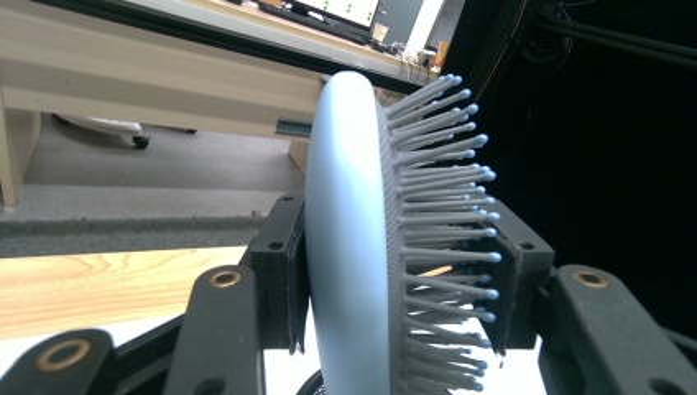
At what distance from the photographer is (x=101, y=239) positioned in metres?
1.127

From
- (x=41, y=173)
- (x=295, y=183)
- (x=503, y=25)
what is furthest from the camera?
(x=295, y=183)

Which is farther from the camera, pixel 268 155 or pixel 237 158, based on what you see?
pixel 268 155

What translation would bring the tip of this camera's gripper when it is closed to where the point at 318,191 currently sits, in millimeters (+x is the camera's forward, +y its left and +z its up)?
(-35, 16, 9)

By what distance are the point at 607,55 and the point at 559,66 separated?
0.495 ft

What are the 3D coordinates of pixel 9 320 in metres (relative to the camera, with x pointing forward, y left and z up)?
(0.239, 0.229, -0.082)

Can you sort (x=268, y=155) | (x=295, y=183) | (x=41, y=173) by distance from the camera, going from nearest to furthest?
(x=41, y=173) → (x=295, y=183) → (x=268, y=155)

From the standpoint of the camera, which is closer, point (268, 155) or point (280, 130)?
point (280, 130)

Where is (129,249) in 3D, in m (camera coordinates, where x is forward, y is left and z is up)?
(1.132, 0.704, -0.166)

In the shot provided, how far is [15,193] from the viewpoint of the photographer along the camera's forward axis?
3.616 feet

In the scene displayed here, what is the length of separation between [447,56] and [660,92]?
609mm

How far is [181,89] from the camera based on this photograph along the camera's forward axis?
1163 mm

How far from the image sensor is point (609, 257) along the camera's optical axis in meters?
1.083

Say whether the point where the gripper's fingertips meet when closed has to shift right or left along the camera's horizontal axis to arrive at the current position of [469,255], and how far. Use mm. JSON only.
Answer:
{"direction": "right", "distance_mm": 18}

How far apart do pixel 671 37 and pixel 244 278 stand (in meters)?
1.303

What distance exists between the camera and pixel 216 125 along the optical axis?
1.290 m

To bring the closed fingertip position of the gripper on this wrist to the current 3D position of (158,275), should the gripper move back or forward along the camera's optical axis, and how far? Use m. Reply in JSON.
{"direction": "forward", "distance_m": 0.197}

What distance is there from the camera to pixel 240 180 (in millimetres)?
1702

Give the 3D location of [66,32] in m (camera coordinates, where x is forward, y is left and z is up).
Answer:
(0.944, 0.754, 0.441)

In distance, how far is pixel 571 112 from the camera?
117.9 cm

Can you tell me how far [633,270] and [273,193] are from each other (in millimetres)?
1383

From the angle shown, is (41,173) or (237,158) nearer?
(41,173)

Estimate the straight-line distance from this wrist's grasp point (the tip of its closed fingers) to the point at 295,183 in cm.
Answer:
176.3

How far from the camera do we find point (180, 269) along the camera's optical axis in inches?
12.76

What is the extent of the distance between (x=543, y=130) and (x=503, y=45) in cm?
33.2

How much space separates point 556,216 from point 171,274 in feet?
4.127

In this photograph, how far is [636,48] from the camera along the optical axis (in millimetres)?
971
